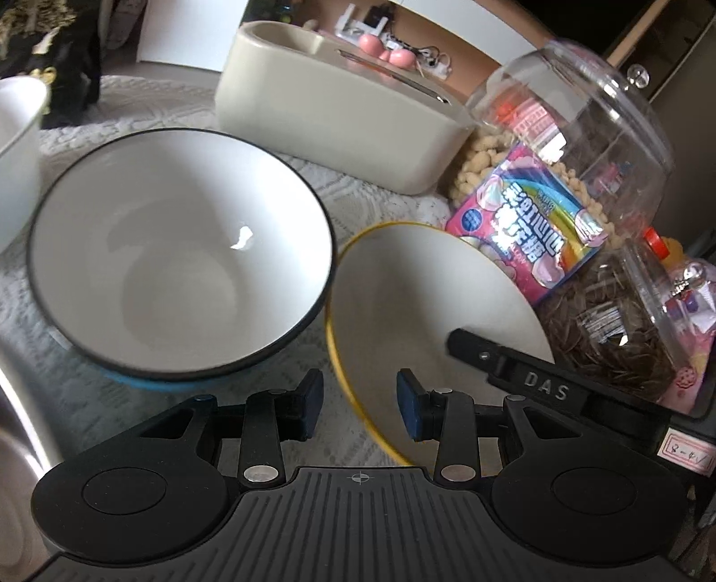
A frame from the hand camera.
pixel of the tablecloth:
(356,188)
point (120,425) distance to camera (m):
0.123
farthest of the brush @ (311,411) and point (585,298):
Not in this picture
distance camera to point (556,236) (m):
0.239
